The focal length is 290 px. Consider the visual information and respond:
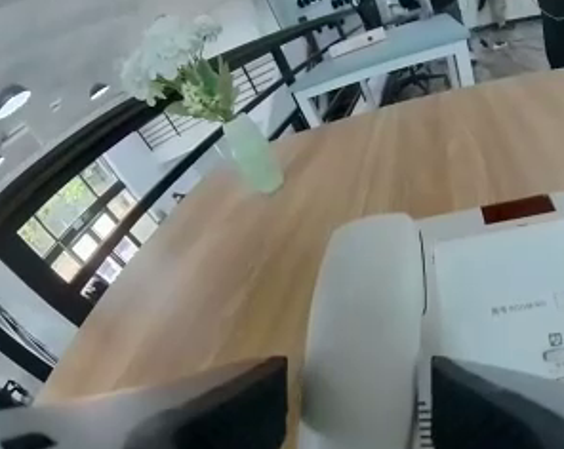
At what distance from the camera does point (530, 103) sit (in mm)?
283

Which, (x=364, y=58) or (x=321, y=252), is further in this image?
(x=364, y=58)

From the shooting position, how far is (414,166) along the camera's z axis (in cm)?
31.3

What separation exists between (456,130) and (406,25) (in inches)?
66.09

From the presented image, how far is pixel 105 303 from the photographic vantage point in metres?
0.49

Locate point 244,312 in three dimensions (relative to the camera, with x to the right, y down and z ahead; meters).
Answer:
(-0.038, 0.086, 0.282)

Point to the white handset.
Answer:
[362, 387]

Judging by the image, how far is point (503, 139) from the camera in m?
0.26

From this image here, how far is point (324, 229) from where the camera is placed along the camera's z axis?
0.32m

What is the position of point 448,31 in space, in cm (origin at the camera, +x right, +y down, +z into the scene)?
(64.3, -81.6, 91.0)

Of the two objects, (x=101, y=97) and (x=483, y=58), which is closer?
(x=483, y=58)

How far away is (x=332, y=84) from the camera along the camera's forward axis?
1132 mm

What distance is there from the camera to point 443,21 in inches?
45.13

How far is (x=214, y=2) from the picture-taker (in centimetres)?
538.4

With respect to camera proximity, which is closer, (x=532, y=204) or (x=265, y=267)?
(x=532, y=204)

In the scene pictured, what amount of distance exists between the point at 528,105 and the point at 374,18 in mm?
2572

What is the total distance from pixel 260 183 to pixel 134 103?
0.55m

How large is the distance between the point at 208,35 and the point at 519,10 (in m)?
5.82
